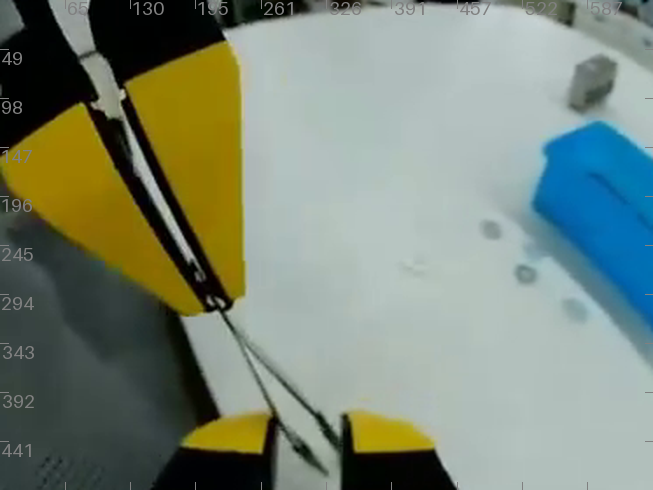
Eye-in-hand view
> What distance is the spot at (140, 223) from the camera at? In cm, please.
~5.8 cm
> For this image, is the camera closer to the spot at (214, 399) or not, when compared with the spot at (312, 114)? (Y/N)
Y
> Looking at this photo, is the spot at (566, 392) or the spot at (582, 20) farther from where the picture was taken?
the spot at (582, 20)
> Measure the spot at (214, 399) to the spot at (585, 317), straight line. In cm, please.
~21.9 cm
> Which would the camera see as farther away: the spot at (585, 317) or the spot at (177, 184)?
the spot at (585, 317)
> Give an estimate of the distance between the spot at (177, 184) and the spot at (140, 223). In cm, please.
~0.9 cm
